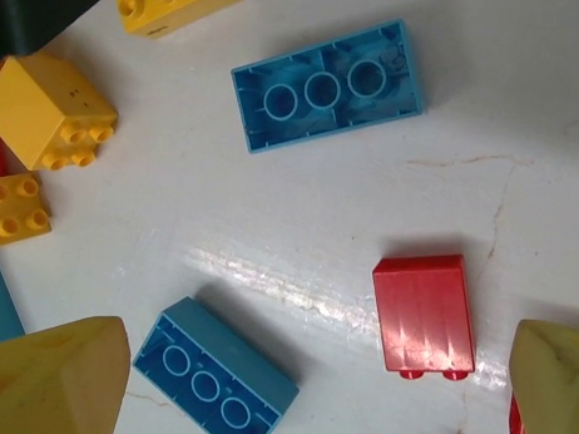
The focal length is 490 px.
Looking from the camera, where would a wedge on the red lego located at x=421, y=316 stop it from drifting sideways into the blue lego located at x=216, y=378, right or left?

left

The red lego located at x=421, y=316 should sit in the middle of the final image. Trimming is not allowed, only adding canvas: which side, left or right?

right

